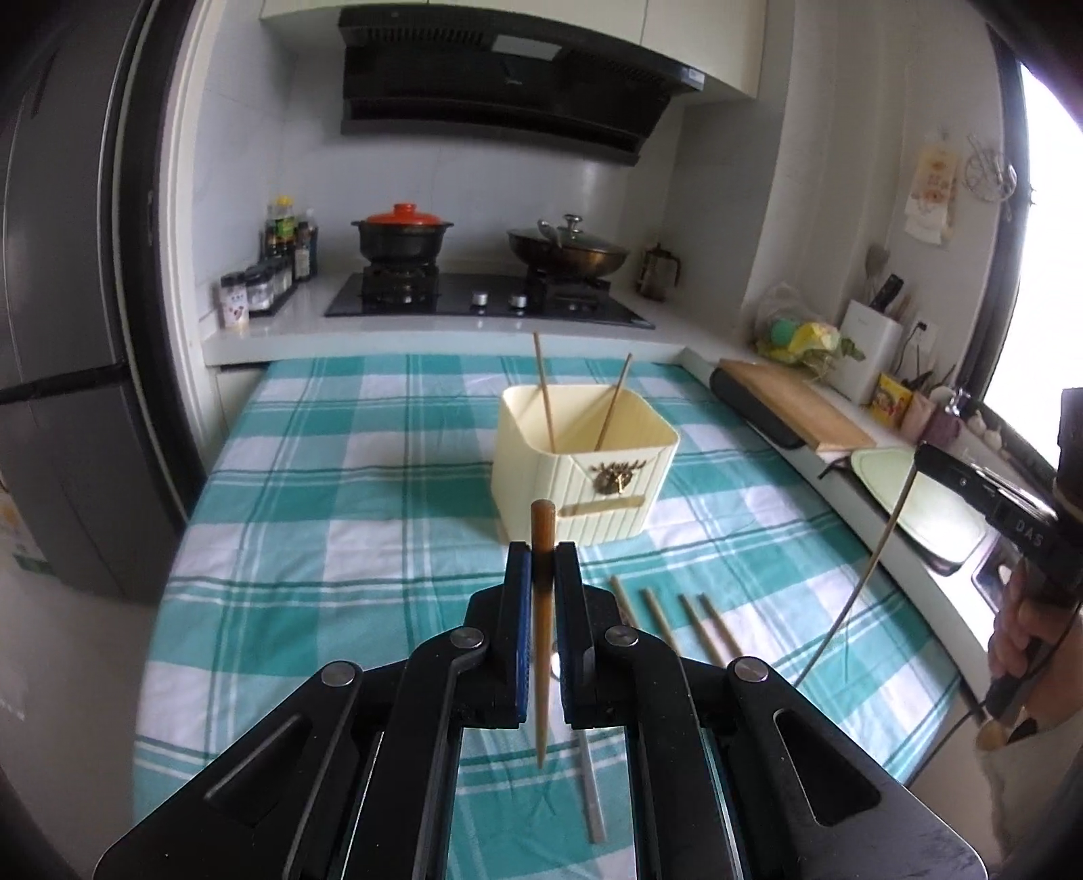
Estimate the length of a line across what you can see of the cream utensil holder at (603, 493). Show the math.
True size ≈ 17.8 cm
Edges: (580, 544), (589, 385)
Size in the image = √((589 − 580)² + (544 − 385)²) = 159 px
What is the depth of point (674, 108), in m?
1.018
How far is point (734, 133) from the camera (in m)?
0.856
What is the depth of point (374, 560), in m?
0.372
